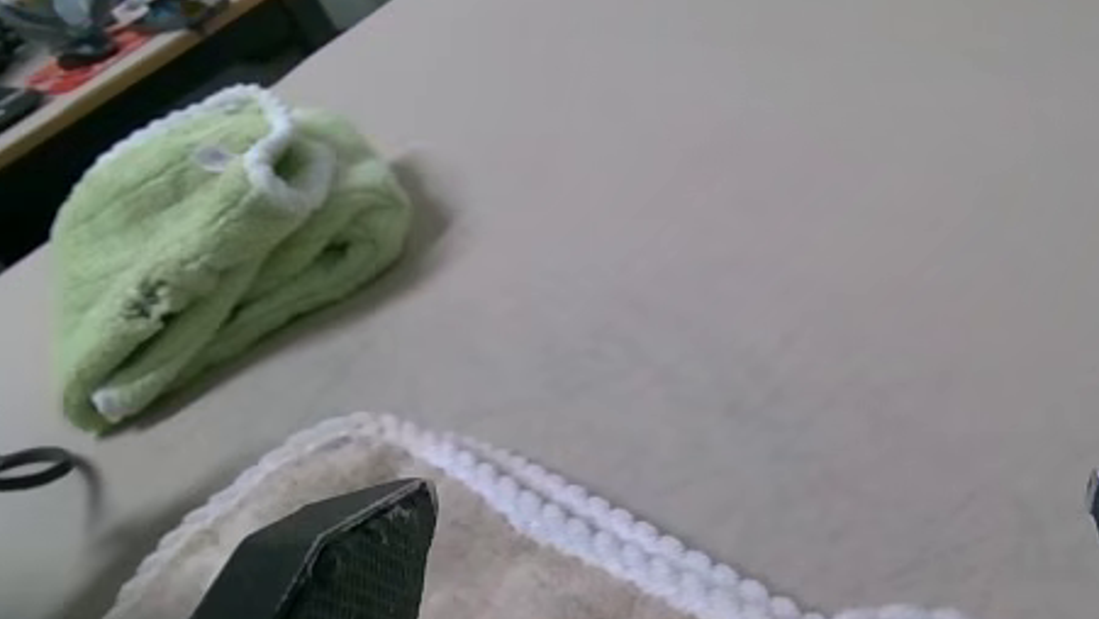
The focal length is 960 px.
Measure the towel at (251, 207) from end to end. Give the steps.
Actual span: about 15.1 cm
Opposite edges: (59, 318), (367, 141)
Span in the image = sqrt((367 - 59)^2 + (318 - 141)^2) = 355 px
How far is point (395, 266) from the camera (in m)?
0.43
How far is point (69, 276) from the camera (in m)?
0.42
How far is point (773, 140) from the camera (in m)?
0.38
